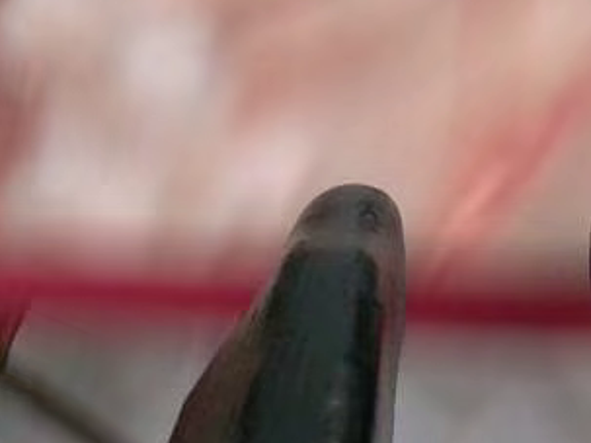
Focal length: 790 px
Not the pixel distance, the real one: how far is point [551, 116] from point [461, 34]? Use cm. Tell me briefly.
Close to 4cm.
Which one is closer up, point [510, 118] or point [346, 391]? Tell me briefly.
That would be point [346, 391].
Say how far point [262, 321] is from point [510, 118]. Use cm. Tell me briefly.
My estimate is 12cm.
